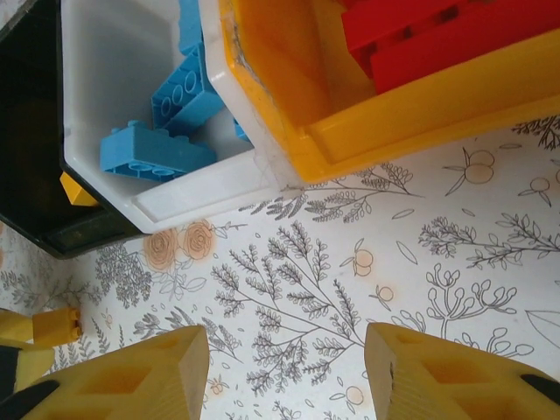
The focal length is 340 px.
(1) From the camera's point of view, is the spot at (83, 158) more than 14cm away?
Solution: Yes
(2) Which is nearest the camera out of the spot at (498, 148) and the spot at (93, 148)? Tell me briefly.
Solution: I'd say the spot at (498, 148).
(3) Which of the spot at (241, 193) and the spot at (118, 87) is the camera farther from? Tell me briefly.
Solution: The spot at (118, 87) sits farther back.
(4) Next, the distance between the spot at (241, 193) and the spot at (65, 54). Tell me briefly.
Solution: 13.8cm or so.
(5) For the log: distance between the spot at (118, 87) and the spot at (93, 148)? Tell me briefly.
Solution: Best guess: 5.0cm.
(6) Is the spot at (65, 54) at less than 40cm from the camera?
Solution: Yes
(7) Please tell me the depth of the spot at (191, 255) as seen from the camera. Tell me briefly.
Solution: It's 24.3cm away.
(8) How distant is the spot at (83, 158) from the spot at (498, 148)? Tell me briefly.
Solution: My estimate is 20.9cm.
